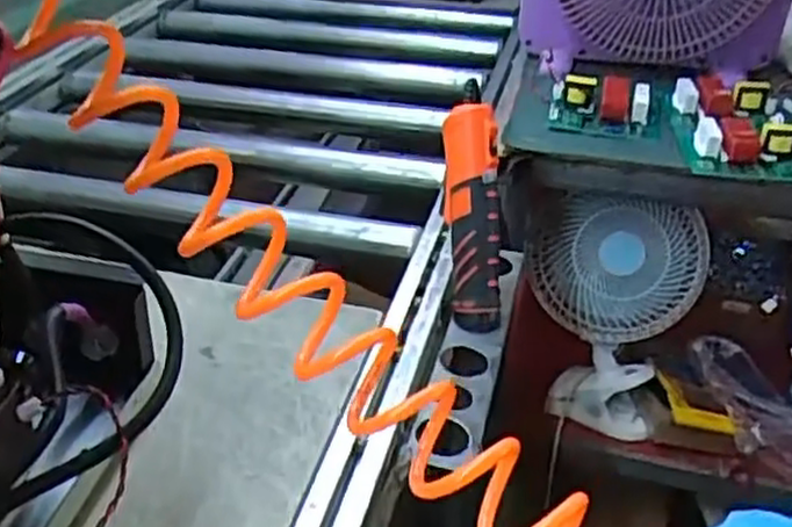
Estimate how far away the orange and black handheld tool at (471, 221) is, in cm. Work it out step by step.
Opposite edges: (469, 78), (474, 333)
Real span parallel to the image plane ≈ 22.1 cm
Apparent span = √((474 - 469)² + (333 - 78)²) = 255 px
Focal length ≈ 830 px
Distance = focal length · real span / apparent span = 830 · 22.1 / 255 = 71.9 cm
